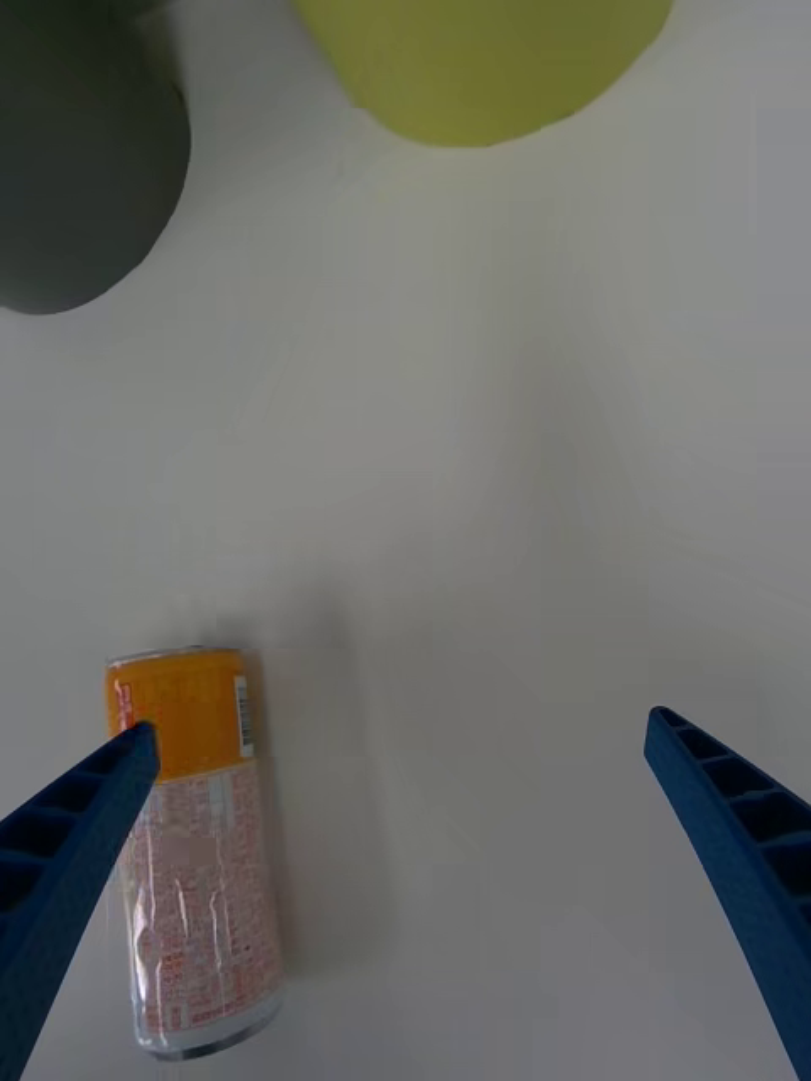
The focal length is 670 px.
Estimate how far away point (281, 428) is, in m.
0.29
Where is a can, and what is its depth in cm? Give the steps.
Location: (193, 845)
Edge pixels: (180, 651), (212, 1052)
Apparent size = √((212 − 180)² + (1052 − 651)²) = 402 px
Actual size ≈ 12.9 cm
Distance = focal length × actual size / apparent size = 670 × 12.9 / 402 = 21.5 cm
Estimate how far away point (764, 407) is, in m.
0.23
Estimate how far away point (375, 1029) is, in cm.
24.2
